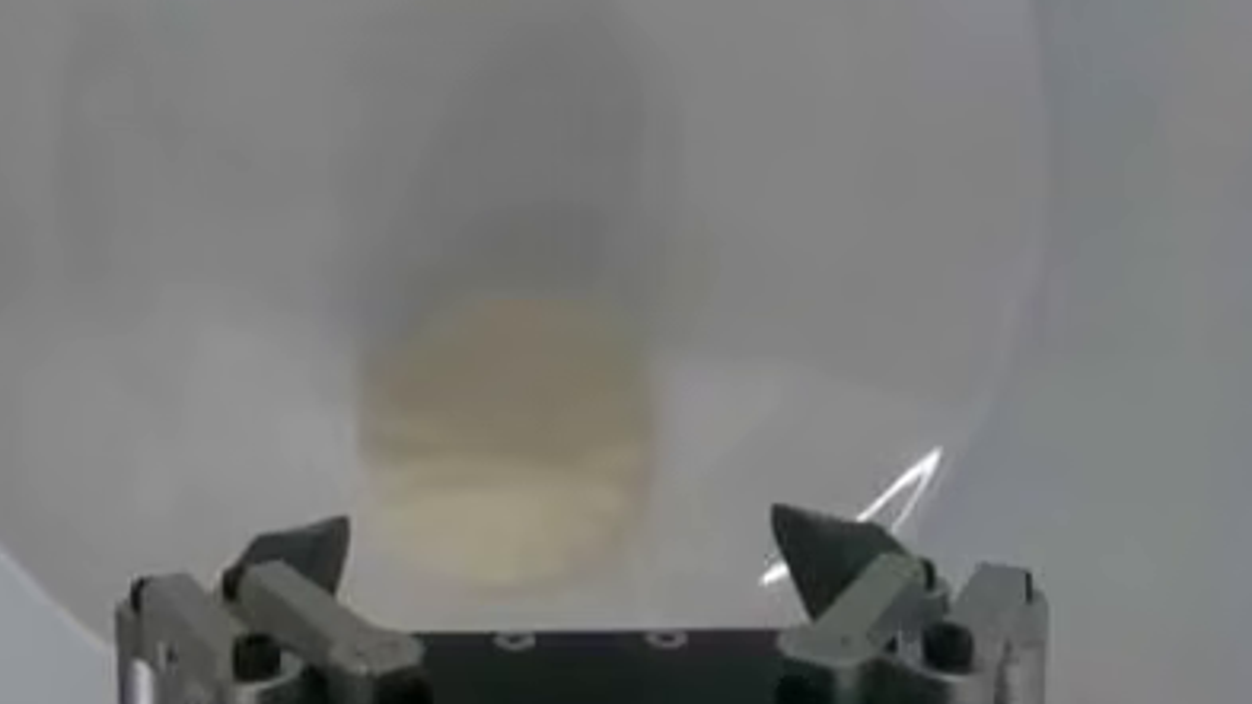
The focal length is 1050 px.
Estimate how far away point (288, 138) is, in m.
0.276
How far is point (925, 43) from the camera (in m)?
0.301
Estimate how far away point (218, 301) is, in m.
0.276
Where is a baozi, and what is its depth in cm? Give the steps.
Position in the image: (504, 444)
Endpoints: (506, 294), (506, 590)
Span in the image = 590 − 294 = 296 px
Physical span ≈ 8.5 cm
Depth = focal length × physical span ÷ span in the image = 1050 × 8.5 ÷ 296 = 30.2 cm
